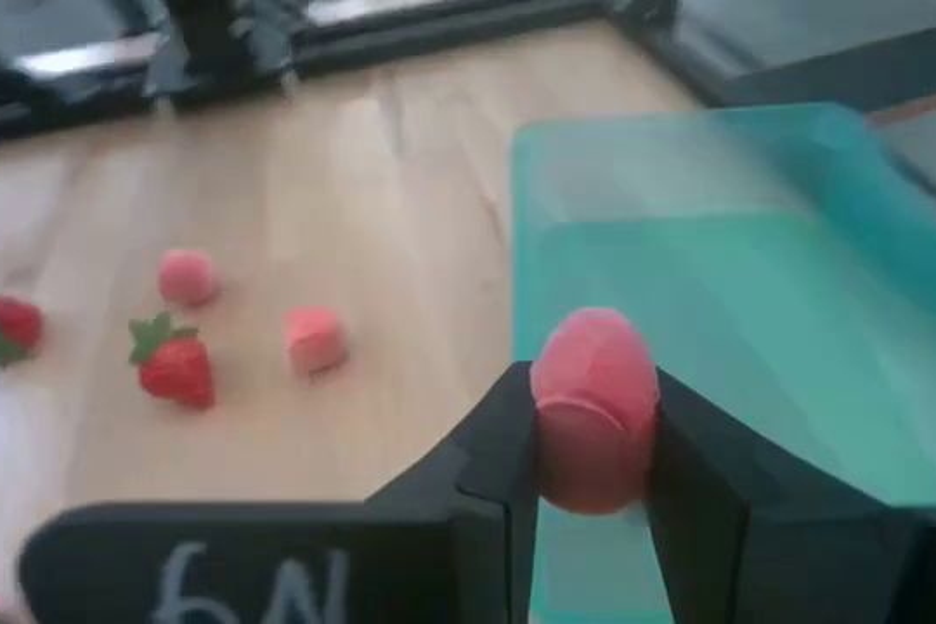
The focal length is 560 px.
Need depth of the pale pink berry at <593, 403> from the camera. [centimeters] Around 8.4 cm.
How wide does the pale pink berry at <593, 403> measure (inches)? Somewhere near 0.8 in.
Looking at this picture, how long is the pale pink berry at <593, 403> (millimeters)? Probably 36 mm.
